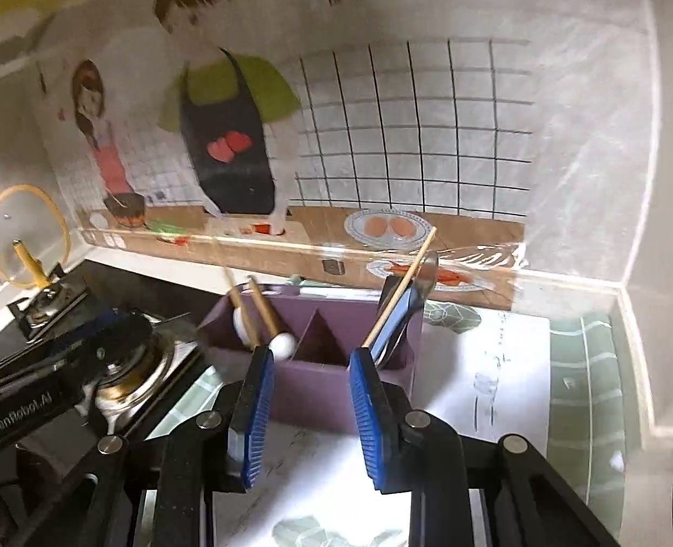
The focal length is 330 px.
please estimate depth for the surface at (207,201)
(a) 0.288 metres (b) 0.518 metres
(b)

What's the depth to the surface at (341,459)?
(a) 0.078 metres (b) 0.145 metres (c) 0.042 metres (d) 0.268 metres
(d)

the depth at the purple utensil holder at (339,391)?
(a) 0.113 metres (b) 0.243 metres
(b)

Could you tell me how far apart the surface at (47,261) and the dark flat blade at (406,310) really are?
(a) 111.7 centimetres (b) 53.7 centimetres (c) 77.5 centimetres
(a)

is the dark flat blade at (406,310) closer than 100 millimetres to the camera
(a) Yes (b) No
(b)

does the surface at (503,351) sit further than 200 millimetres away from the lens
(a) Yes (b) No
(a)

